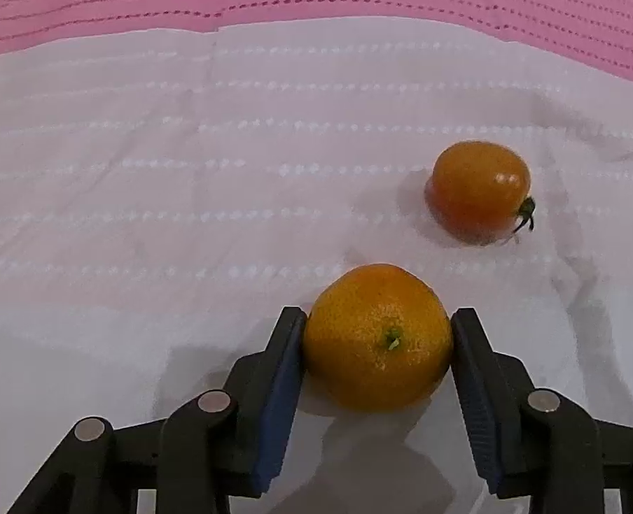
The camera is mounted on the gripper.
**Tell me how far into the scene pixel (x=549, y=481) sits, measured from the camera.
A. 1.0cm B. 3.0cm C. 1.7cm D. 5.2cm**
D

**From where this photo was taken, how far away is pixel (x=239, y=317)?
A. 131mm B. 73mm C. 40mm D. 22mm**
A

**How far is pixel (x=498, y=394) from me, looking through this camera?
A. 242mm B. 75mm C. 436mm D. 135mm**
B

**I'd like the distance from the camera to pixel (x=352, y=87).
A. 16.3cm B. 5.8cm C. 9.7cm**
A

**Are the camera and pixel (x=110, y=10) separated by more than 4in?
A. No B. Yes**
B

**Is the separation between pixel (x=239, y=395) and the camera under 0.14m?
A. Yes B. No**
A

